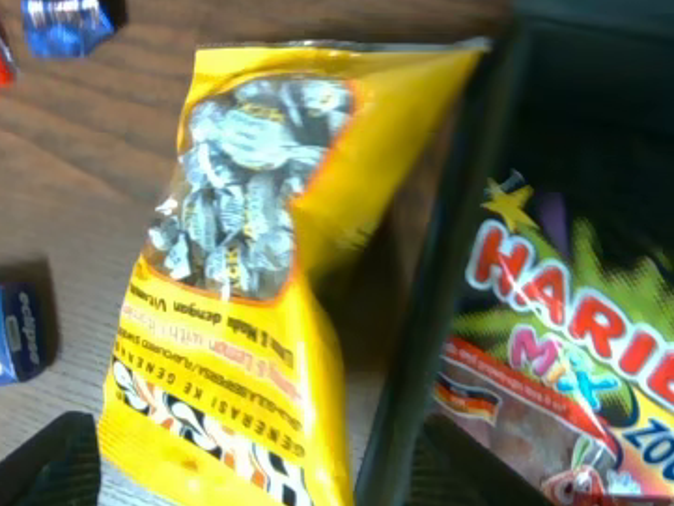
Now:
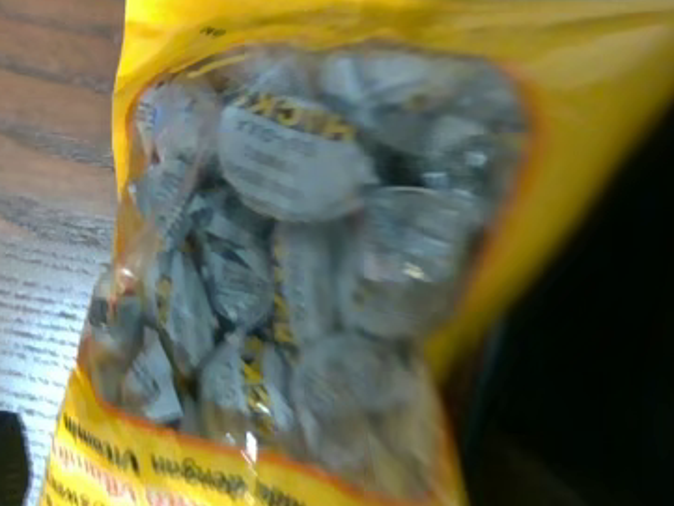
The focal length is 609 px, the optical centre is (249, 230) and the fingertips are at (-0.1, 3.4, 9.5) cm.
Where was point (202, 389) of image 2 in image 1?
[206, 268]
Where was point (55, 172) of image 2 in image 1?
[146, 160]
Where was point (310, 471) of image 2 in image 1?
[252, 304]
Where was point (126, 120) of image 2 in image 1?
[184, 123]
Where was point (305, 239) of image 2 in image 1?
[262, 178]
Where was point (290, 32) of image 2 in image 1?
[272, 73]
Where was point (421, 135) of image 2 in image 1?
[319, 121]
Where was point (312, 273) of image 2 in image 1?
[263, 196]
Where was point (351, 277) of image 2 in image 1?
[282, 198]
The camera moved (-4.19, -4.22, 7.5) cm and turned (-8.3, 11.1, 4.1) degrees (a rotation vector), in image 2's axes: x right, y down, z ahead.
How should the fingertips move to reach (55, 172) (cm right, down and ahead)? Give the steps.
Same point in image 1: (146, 160)
Lens distortion: small
Corrected for the turn = (146, 160) rotated by (8.3, -11.1, -4.1) degrees = (5, 74)
Disparity in y = 74 - 172 = -98 px
Pixels from centre = 74 - 230 = -156 px
Depth = (focal length * move down - pixels from centre * move ahead) / disparity = (609 * (-4.22) - (-156) * 7.5) / (-98) = (-2569.98 - (-1170)) / (-98) = -1399.98 / (-98) = 14.3 cm
Right of the camera = (x - centre x) * depth / focal length = (55 - 249) * 14.3 / 609 = -4.6 cm
Down from the camera = (y - centre y) * depth / focal length = (172 - 230) * 14.3 / 609 = -1.4 cm
Offset = (right, down, depth) - fingertips = (-4.6, -1.4, 14.3) - (-0.1, 3.4, 9.5) = (-4.5, -4.8, 4.8) cm
Is that point where the fingertips would close? no
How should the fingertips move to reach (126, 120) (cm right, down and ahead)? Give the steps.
Same point in image 1: (184, 123)
Lens distortion: small
Corrected for the turn = (184, 123) rotated by (8.3, -11.1, -4.1) degrees = (44, 32)
Disparity in y = 32 - 120 = -88 px
Pixels from centre = 32 - 230 = -198 px
Depth = (focal length * move down - pixels from centre * move ahead) / disparity = (609 * (-4.22) - (-198) * 7.5) / (-88) = (-2569.98 - (-1485)) / (-88) = -1084.98 / (-88) = 12.3 cm
Right of the camera = (x - centre x) * depth / focal length = (126 - 249) * 12.3 / 609 = -2.5 cm
Down from the camera = (y - centre y) * depth / focal length = (120 - 230) * 12.3 / 609 = -2.2 cm
Offset = (right, down, depth) - fingertips = (-2.5, -2.2, 12.3) - (-0.1, 3.4, 9.5) = (-2.4, -5.6, 2.8) cm
Is that point where the fingertips would close? no
